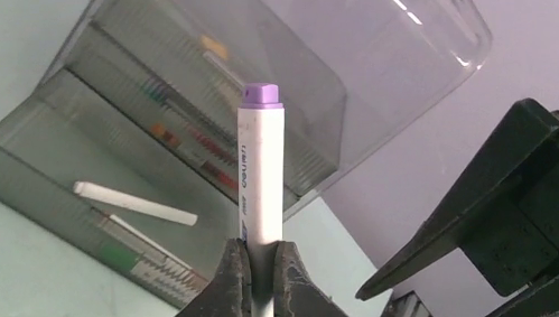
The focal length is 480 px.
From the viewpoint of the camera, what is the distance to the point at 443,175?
0.72 m

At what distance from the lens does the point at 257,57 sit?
0.43m

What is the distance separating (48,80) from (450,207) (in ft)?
1.15

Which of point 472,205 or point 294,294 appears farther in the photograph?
point 472,205

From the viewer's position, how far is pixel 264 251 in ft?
0.43

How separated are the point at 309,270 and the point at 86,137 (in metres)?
0.31

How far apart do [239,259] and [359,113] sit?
1.041 feet

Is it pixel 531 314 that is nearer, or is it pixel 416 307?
pixel 531 314

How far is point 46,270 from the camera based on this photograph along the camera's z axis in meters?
0.35

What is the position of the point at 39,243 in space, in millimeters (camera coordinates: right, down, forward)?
(-184, 65, 362)

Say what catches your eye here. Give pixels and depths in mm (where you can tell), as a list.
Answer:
- clear drawer box (268, 25)
- purple-and-white marker (260, 173): 135 mm

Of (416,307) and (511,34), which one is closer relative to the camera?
(511,34)

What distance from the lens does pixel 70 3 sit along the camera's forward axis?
587 mm

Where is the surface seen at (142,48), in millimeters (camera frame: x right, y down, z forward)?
(-112, -89, 398)

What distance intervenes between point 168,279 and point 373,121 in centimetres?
22.1

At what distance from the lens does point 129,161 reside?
0.47 metres

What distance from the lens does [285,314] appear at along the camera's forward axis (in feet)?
0.29

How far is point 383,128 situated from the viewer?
41.8cm
